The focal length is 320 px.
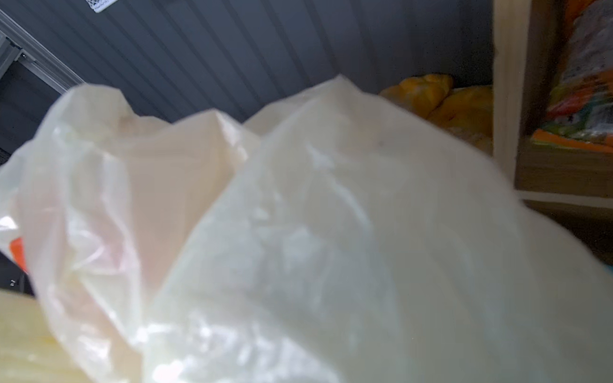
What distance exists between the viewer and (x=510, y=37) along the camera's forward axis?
15.6 centimetres

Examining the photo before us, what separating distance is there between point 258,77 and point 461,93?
1.033 ft

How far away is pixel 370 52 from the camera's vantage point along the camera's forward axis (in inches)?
19.57

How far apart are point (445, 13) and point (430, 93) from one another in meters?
0.093

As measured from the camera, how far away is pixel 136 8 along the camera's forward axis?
1.629ft

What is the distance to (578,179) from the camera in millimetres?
233

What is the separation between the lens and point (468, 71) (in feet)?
1.635

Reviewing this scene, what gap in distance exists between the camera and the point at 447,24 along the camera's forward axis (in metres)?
0.445

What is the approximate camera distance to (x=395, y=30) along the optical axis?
463mm

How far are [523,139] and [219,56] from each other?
468 millimetres

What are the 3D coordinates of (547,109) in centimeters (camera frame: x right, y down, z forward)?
(15.1, -4.8, 24.4)

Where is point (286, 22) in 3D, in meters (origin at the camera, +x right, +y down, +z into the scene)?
(-0.034, -0.229, 0.478)

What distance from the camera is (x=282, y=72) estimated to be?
558 mm

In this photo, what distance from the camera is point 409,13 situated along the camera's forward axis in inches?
17.38

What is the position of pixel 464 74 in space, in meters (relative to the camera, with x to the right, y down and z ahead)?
(0.211, -0.151, 0.503)

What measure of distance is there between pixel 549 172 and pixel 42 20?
31.45 inches

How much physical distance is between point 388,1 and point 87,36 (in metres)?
0.546

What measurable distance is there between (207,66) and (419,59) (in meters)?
0.353
